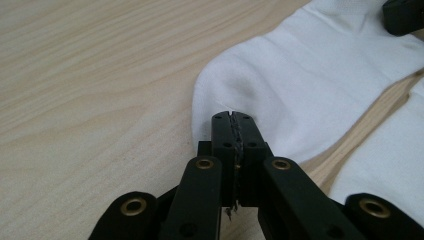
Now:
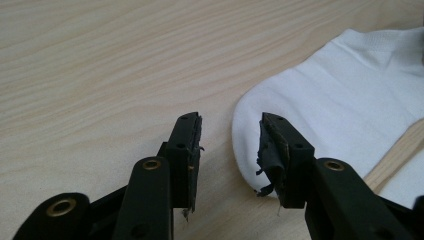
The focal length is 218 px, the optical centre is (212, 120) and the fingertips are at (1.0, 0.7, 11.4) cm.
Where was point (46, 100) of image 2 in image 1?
out of view
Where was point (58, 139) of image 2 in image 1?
out of view
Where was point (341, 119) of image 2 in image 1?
[312, 87]
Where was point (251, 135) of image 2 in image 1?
[213, 110]
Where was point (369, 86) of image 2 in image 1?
[341, 51]
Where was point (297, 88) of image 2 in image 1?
[265, 57]
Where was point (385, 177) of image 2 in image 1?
[354, 145]
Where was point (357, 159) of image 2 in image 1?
[328, 127]
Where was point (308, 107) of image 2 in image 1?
[277, 76]
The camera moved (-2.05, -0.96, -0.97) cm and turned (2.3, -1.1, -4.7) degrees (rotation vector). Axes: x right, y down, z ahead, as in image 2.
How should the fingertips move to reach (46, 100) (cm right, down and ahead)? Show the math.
In image 1: out of view, so can't triangulate
Depth ≈ 13.2 cm
Right of the camera = (x - centre x) · depth / focal length = (46 - 212) · 13.2 / 218 = -10.1 cm
Down from the camera = (y - centre y) · depth / focal length = (100 - 120) · 13.2 / 218 = -1.2 cm
Offset = (right, down, depth) - fingertips = (-10.1, -1.2, 13.2) - (1.0, 0.7, 11.4) = (-11.1, -1.9, 1.8) cm
Is that point where the fingertips would close? no
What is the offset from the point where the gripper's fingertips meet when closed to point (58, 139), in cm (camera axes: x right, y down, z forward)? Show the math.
In image 1: out of view, so can't triangulate
Depth ≈ 12.0 cm
Right of the camera = (x - centre x) · depth / focal length = (58 - 212) · 12.0 / 218 = -8.5 cm
Down from the camera = (y - centre y) · depth / focal length = (139 - 120) · 12.0 / 218 = 1.0 cm
Offset = (right, down, depth) - fingertips = (-8.5, 1.0, 12.0) - (1.0, 0.7, 11.4) = (-9.5, 0.3, 0.6) cm
Is that point where the fingertips would close? no
